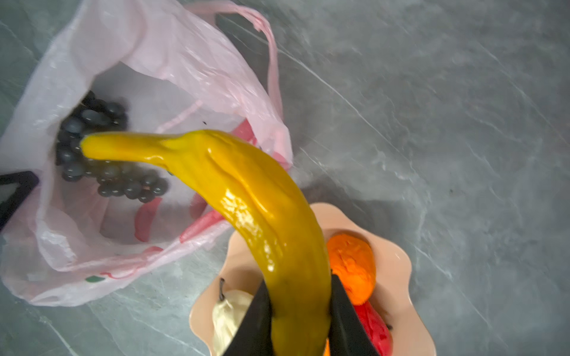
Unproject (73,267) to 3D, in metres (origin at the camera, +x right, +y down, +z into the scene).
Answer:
(-0.227, 0.090, 0.202)

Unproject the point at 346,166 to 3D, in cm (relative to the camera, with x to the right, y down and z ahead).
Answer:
(7.0, -0.8, 28.7)

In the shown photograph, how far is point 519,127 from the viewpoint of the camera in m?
0.285

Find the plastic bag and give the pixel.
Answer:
(172, 52)

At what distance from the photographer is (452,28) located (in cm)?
30.2

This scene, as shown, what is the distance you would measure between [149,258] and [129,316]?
16.5 cm

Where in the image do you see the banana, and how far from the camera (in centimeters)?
(247, 198), 7.1 centimeters

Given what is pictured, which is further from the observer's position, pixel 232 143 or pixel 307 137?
pixel 307 137

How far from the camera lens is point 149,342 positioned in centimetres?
27.3

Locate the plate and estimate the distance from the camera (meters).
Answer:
(401, 264), 0.214 meters

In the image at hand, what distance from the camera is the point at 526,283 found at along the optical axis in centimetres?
26.5

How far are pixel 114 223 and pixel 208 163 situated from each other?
32.4 centimetres

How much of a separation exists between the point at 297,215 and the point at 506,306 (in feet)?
1.212

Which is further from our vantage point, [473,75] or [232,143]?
[473,75]

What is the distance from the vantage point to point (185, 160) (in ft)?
0.251

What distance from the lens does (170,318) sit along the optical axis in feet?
0.902

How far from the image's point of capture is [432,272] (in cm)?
27.1

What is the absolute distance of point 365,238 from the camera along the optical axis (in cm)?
23.0

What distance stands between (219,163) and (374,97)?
0.282 meters

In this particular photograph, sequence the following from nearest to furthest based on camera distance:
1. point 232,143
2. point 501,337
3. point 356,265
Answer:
1. point 232,143
2. point 356,265
3. point 501,337
